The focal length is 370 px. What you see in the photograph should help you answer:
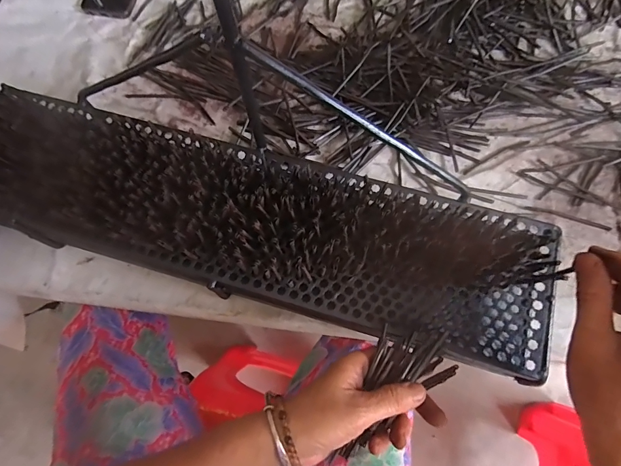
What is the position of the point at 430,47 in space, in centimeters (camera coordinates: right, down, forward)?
(16.1, -24.9, 49.9)

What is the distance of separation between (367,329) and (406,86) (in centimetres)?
31.6

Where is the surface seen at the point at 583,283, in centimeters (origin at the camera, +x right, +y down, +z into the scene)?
(18.8, 3.5, 25.8)

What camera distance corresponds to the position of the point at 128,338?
1.598 feet

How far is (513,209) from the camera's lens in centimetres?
44.5

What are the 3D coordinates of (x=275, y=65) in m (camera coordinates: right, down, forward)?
(-0.025, -0.119, 0.261)

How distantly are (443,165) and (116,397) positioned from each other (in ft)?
1.596

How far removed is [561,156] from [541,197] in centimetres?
6.6

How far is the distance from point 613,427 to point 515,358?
0.287 feet

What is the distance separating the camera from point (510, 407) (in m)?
0.918

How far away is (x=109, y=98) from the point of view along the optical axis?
501mm

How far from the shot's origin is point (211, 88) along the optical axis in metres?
0.507

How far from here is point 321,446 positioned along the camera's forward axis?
0.270 metres

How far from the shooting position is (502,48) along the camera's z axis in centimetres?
51.2

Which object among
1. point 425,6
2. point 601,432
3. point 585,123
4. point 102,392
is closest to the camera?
point 601,432

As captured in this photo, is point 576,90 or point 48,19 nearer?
point 576,90

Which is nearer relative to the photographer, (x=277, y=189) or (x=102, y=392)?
(x=277, y=189)

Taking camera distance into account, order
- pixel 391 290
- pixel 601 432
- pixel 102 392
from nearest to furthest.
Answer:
pixel 601 432
pixel 391 290
pixel 102 392

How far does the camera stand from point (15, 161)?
1.140ft

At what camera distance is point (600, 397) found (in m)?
0.242

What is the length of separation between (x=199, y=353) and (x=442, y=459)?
2.157 ft

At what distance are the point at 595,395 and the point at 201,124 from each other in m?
0.482
